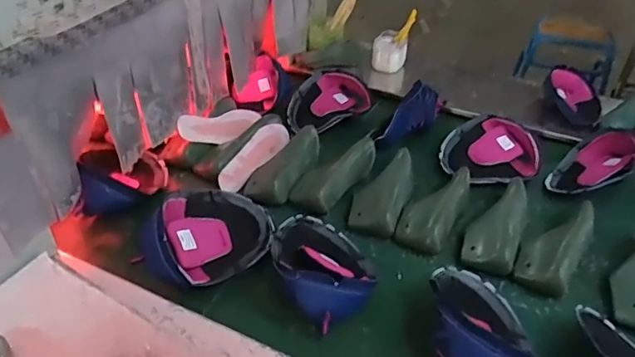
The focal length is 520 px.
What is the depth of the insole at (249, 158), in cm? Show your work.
Edge pixels: (219, 187), (284, 126)
Physical size ≈ 18.3 cm
Apparent size = √((284 − 219)² + (187 − 126)²) = 89 px
Depth = focal length × physical size ÷ apparent size = 520 × 18.3 ÷ 89 = 106.9 cm
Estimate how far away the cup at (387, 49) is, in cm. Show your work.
Edge pixels: (389, 29), (389, 73)
Physical size ≈ 12.0 cm
Apparent size = 73 − 29 = 44 px
Depth = focal length × physical size ÷ apparent size = 520 × 12.0 ÷ 44 = 141.8 cm
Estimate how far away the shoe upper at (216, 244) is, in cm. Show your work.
Edge pixels: (141, 238), (270, 238)
Physical size ≈ 21.3 cm
Apparent size = 270 − 141 = 129 px
Depth = focal length × physical size ÷ apparent size = 520 × 21.3 ÷ 129 = 85.9 cm
